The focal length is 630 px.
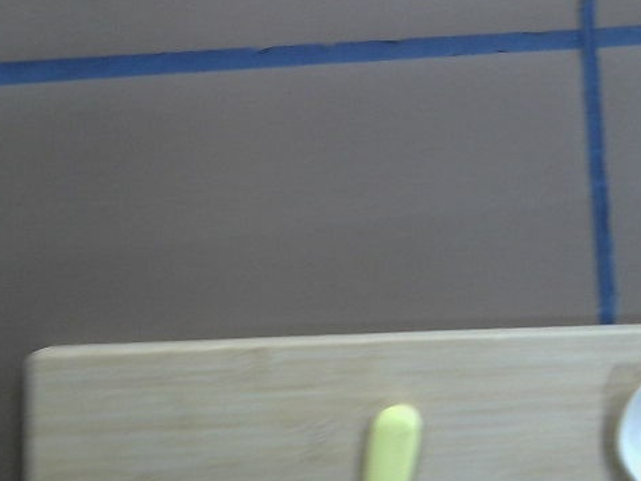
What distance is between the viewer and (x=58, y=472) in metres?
0.259

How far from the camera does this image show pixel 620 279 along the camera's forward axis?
1.053 feet

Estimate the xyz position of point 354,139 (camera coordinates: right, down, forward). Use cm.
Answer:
(1.6, -4.8, 29.8)

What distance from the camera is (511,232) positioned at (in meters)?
0.311

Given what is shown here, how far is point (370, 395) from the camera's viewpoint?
282mm

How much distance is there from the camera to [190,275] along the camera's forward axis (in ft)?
0.934

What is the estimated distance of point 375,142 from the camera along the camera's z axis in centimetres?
30.0

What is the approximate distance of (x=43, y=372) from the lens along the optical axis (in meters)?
0.261

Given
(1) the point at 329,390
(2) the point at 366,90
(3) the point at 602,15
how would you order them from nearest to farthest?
(1) the point at 329,390
(2) the point at 366,90
(3) the point at 602,15

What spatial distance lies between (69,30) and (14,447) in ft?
0.613

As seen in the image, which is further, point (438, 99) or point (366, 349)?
point (438, 99)

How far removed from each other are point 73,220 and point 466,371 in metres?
0.193

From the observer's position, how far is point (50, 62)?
0.909 ft

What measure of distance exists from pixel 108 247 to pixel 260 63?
109 mm

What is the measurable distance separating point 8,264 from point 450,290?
8.01 inches

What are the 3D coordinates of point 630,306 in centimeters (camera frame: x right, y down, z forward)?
(15.8, 3.4, 32.2)

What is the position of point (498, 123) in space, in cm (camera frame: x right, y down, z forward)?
(8.7, -5.7, 31.0)

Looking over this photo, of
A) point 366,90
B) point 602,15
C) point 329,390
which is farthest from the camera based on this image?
point 602,15

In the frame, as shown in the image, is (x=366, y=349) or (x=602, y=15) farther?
(x=602, y=15)

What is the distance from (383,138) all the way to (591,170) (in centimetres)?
10.8

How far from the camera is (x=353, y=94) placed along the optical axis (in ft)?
0.980

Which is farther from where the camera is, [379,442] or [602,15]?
[602,15]

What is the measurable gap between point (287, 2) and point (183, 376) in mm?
177
